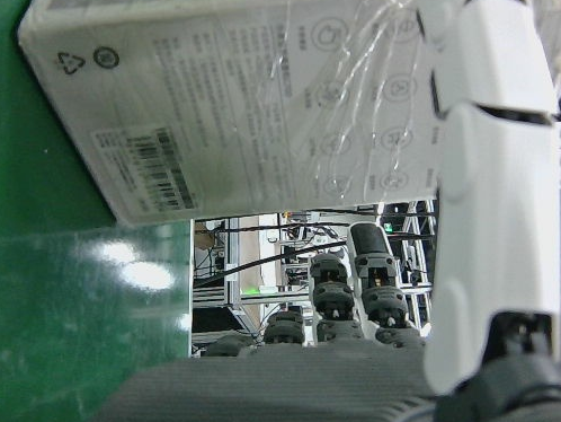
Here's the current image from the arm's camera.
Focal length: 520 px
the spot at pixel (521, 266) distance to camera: 6.9 cm
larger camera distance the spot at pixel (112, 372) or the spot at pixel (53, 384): the spot at pixel (112, 372)
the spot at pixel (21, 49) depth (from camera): 13.4 cm
